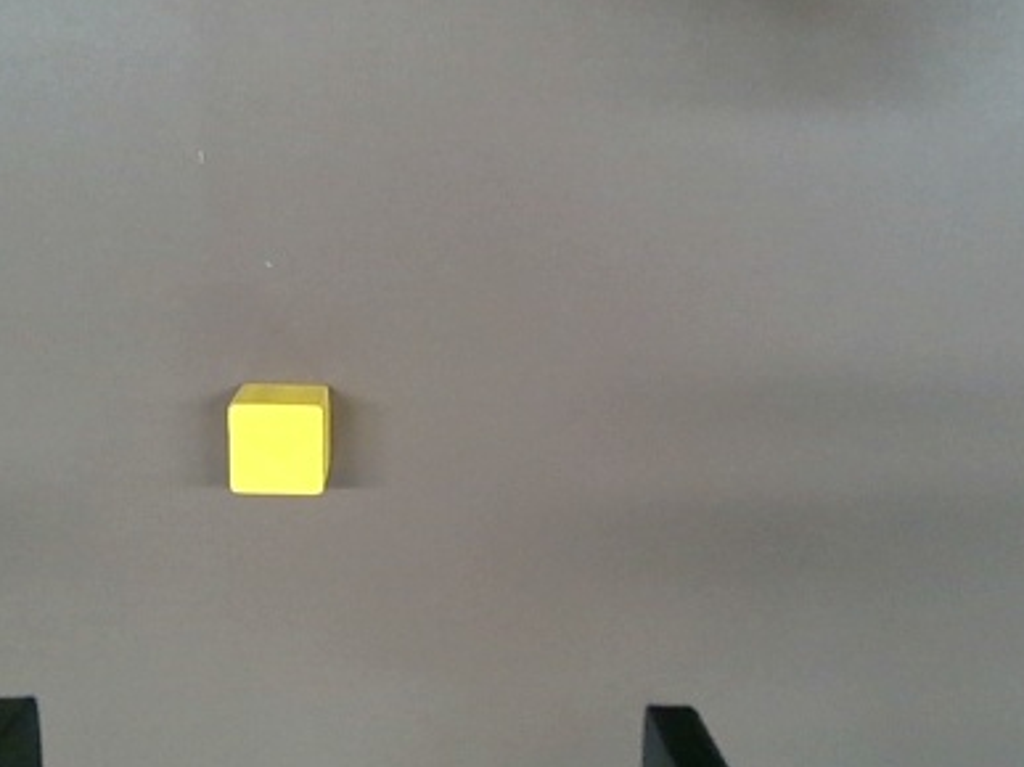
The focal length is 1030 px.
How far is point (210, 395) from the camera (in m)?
0.584
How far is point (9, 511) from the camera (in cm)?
59.7
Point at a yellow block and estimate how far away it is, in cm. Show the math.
Position in the image: (281, 421)
Opposite edges: (231, 439), (329, 439)
Apparent size = 329 - 231 = 98 px
Actual size: about 5.1 cm
Distance = focal length * actual size / apparent size = 1030 * 5.1 / 98 = 53.6 cm
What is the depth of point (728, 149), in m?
0.559
